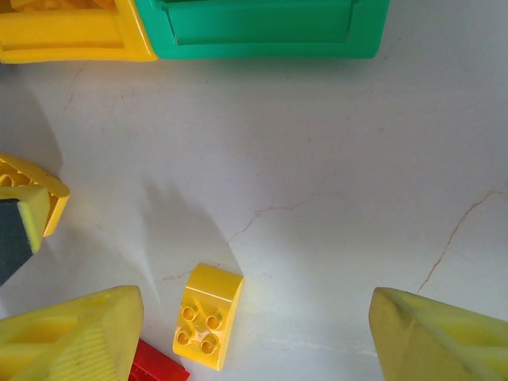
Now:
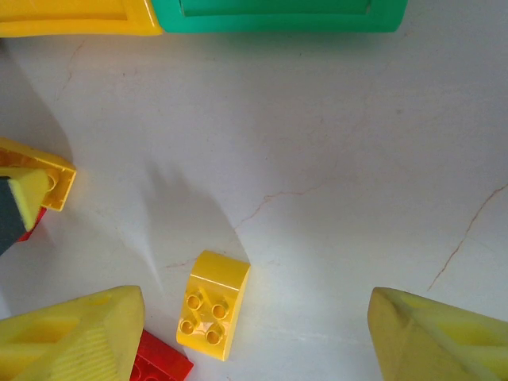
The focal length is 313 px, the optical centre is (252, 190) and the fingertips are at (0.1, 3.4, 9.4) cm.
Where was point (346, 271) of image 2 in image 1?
[335, 282]
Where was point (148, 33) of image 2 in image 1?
[144, 60]
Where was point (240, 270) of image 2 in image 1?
[233, 282]
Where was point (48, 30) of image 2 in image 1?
[52, 57]
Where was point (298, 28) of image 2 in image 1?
[284, 56]
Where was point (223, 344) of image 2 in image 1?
[217, 354]
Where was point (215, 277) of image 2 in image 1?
[209, 289]
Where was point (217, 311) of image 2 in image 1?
[211, 322]
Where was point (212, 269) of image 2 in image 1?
[206, 281]
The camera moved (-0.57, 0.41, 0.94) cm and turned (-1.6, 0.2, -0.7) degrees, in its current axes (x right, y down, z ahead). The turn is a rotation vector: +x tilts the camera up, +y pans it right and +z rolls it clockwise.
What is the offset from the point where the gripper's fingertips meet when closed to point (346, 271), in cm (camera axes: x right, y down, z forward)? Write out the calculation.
Same point in image 1: (335, 282)
Lens distortion: small
With the camera's turn undone = (335, 282) rotated by (1.6, -0.2, 0.7) degrees = (332, 273)
Parallax in x = 332 − 346 = -14 px
Pixels from centre = 332 − 252 = 80 px
Depth = (focal length × move right − pixels from centre × move ahead) / parallax = (313 × (-0.57) − 80 × 0.94) / (-14) = (-178.41 − 75.2) / (-14) = -253.61 / (-14) = 18.1 cm
Right of the camera = (x − centre x) × depth / focal length = (346 − 252) × 18.1 / 313 = 5.4 cm
Down from the camera = (y − centre y) × depth / focal length = (271 − 190) × 18.1 / 313 = 4.7 cm
Offset = (right, down, depth) − fingertips = (5.4, 4.7, 18.1) − (0.1, 3.4, 9.4) = (5.3, 1.3, 8.7) cm
Would closing now pinch that exact spot? no
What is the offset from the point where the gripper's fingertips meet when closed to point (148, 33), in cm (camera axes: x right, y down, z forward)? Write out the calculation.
Same point in image 1: (144, 60)
Lens distortion: small
With the camera's turn undone = (144, 60) rotated by (1.6, -0.2, 0.7) degrees = (143, 48)
Parallax in y = 48 − 33 = 15 px
Pixels from centre = 48 − 190 = -142 px
Depth = (focal length × move down − pixels from centre × move ahead) / parallax = (313 × 0.41 − (-142) × 0.94) / 15 = (128.33 − (-133.48)) / 15 = 261.81 / 15 = 17.5 cm
Right of the camera = (x − centre x) × depth / focal length = (148 − 252) × 17.5 / 313 = -5.8 cm
Down from the camera = (y − centre y) × depth / focal length = (33 − 190) × 17.5 / 313 = -8.8 cm
Offset = (right, down, depth) − fingertips = (-5.8, -8.8, 17.5) − (0.1, 3.4, 9.4) = (-5.9, -12.2, 8.1) cm
Would closing now pinch that exact spot? no
